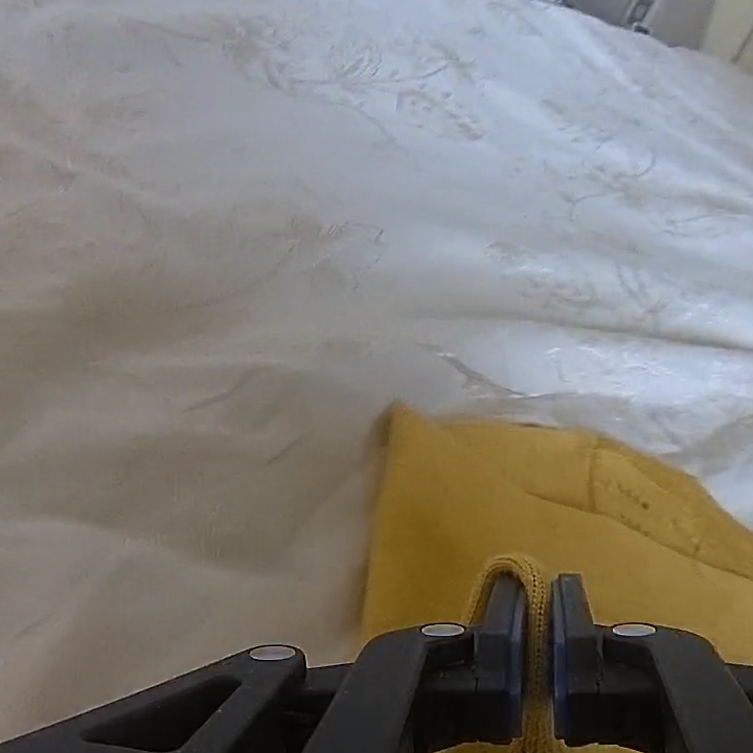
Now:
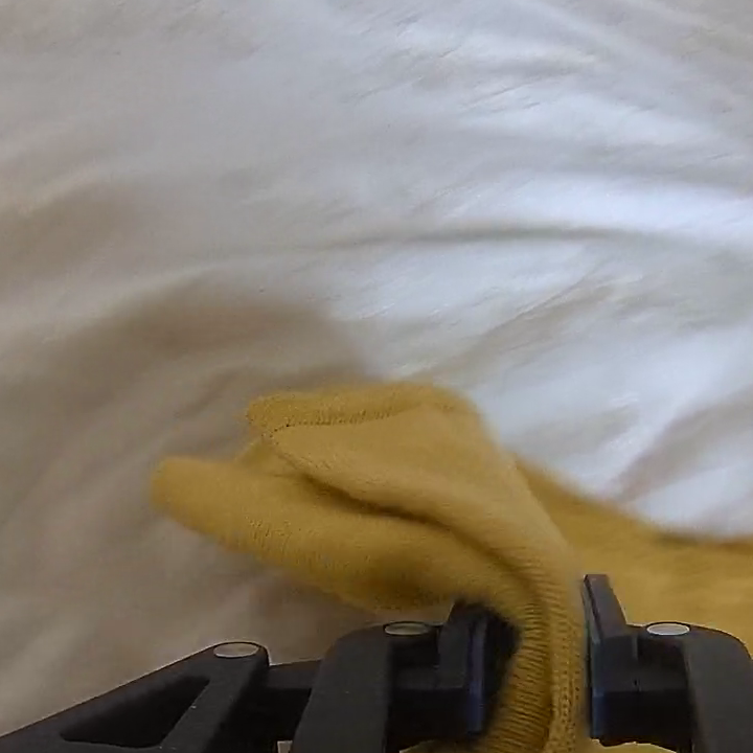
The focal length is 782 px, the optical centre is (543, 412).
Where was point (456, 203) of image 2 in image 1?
[679, 310]
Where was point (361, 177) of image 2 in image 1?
[600, 271]
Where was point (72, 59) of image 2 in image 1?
[320, 97]
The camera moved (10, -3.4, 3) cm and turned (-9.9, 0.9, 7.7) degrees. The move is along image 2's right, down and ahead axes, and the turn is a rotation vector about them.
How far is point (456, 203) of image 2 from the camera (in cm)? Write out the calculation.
In image 1: (679, 310)
Lens distortion: small
Without the rotation = (679, 310) rotated by (9.9, -0.9, -7.7) degrees = (647, 151)
Disparity in x = 647 - 456 = 191 px
Pixels from centre = 647 - 543 = 104 px
Depth = (focal length · move right - pixels from centre · move ahead) / disparity = (782 · 10 - 104 · 3) / 191 = (7820 - 312) / 191 = 7508 / 191 = 39.3 cm
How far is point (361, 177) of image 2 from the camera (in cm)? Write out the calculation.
In image 1: (600, 271)
Lens distortion: too large to triangulate
Estimated depth ≈ 37.1 cm
